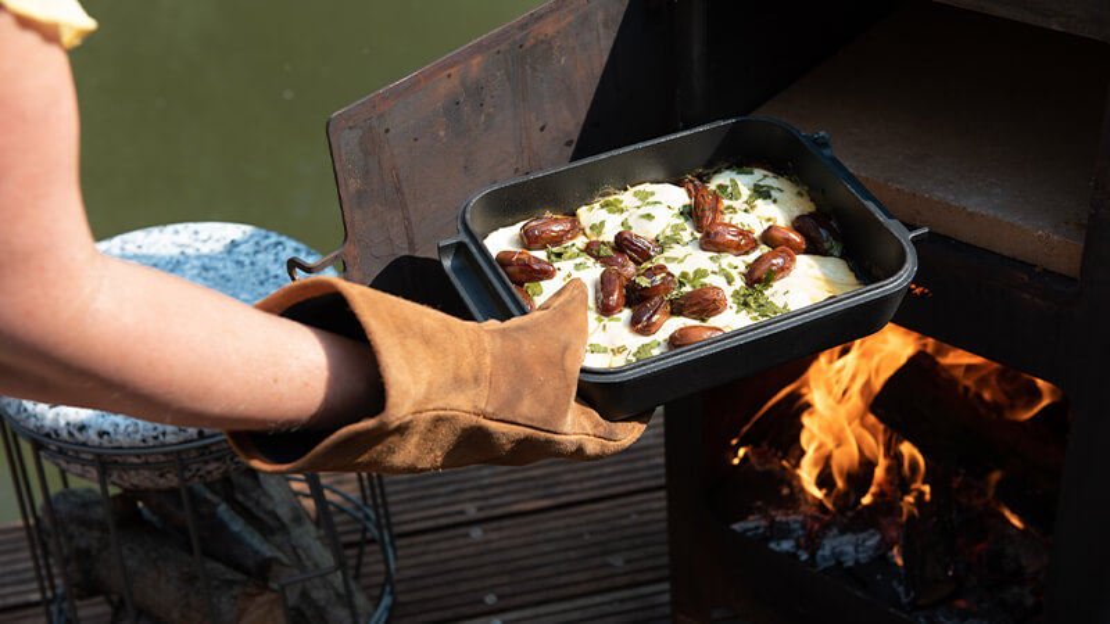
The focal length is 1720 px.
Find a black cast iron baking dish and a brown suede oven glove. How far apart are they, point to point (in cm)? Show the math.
Black cast iron baking dish: at (673, 162), depth ≈ 137.3 cm
Brown suede oven glove: at (447, 386), depth ≈ 101.2 cm
Difference in the image plane ≈ 22.7 cm
Depth difference = 137.3 - 101.2 = 36.1 cm
Straight-line distance = √(difference in the image plane² + depth difference²) = √(22.7² + 36.1²) = 42.6 cm
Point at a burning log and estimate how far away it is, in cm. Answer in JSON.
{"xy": [971, 436], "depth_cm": 160.7}
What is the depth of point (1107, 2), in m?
1.160
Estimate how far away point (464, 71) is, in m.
1.298
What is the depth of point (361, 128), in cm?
125.9
